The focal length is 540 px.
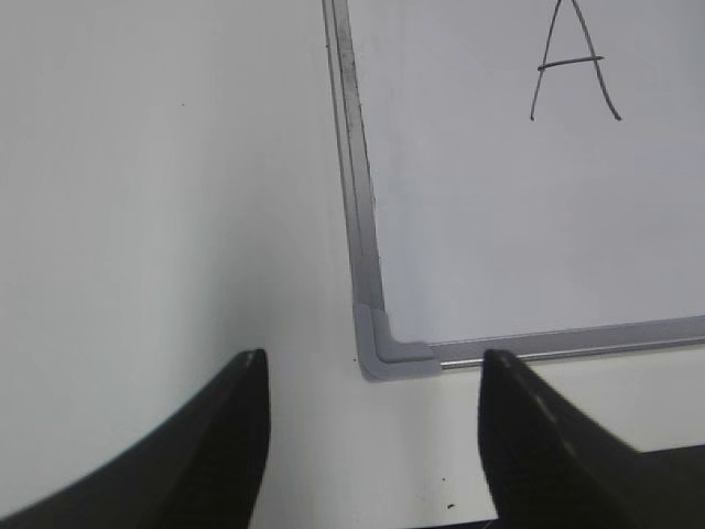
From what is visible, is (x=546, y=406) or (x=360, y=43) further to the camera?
(x=360, y=43)

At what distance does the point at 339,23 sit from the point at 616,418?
1.073 feet

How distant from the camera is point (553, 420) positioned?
0.283ft

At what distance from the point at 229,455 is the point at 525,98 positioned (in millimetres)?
353

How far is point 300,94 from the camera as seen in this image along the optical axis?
39.6cm

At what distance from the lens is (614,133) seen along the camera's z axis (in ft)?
1.209

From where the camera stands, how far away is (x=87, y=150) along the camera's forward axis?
1.262ft

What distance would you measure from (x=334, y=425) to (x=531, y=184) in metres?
0.199

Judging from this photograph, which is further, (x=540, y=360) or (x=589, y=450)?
(x=540, y=360)

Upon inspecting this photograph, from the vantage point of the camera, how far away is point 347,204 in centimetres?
36.1

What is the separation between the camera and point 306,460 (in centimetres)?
30.5

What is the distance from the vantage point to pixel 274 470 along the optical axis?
30.6cm

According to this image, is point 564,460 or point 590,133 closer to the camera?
point 564,460

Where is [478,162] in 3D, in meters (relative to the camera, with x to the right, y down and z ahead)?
(0.083, -0.059, 0.366)

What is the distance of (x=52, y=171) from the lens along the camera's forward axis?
1.246ft

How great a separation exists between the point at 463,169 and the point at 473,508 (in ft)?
0.678

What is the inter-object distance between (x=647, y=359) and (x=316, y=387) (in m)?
0.193

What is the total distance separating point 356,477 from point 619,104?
29.9 cm

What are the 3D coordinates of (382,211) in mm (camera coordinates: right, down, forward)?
(18, -25, 357)

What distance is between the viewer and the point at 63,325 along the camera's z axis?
0.338 meters

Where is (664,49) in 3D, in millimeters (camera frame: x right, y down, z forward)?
(220, -142, 387)
